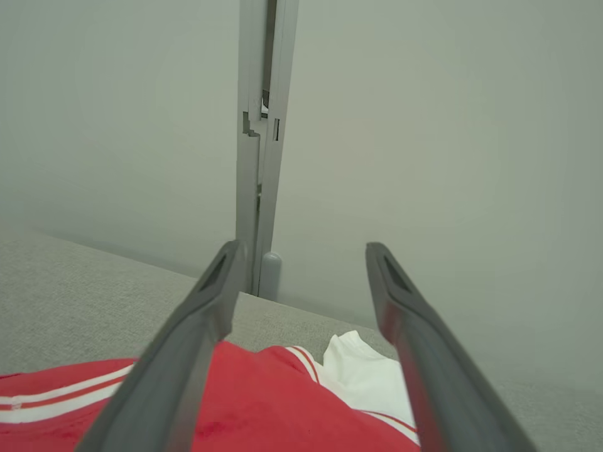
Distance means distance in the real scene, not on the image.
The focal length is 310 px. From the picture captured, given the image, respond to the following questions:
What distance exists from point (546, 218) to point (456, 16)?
32.8 cm

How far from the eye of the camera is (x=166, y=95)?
525mm

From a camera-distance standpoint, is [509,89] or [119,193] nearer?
[509,89]

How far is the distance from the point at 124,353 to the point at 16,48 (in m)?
0.653

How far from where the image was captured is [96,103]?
0.558 metres

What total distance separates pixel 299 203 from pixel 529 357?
0.539 m

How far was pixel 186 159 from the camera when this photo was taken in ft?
1.883

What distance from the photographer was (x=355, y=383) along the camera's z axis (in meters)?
0.268

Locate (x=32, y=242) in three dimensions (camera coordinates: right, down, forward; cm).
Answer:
(-34.3, 2.1, 37.8)

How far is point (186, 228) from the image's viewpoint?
65.1cm

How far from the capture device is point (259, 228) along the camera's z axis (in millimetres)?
616

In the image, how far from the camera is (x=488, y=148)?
458mm

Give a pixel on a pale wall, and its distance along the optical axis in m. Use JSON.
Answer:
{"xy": [456, 156], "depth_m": 0.472}

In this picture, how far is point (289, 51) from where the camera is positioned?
456 millimetres

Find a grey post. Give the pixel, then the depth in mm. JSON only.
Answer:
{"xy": [260, 156], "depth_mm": 551}

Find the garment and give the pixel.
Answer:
[269, 401]

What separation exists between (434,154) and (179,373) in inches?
19.41

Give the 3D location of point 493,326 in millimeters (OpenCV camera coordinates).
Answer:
(362, 189, 590)

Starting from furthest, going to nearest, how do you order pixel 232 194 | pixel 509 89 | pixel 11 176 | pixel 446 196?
pixel 11 176, pixel 232 194, pixel 446 196, pixel 509 89

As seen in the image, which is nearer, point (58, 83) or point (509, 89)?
point (509, 89)
